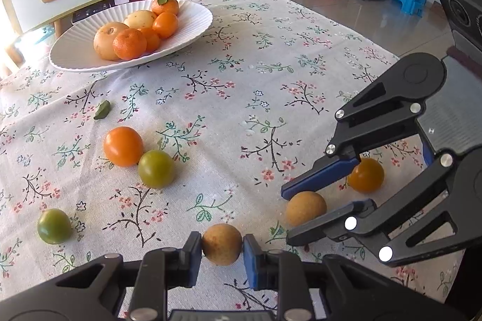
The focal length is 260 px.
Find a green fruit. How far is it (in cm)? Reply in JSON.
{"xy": [156, 166], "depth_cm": 18.5}
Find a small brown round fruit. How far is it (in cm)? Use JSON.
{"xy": [222, 242], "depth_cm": 14.6}
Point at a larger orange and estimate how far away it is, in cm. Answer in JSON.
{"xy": [123, 147], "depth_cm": 19.5}
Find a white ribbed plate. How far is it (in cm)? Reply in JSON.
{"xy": [72, 54], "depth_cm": 26.0}
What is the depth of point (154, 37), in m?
0.272
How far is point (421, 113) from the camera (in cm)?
11.1
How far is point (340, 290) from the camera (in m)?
0.070
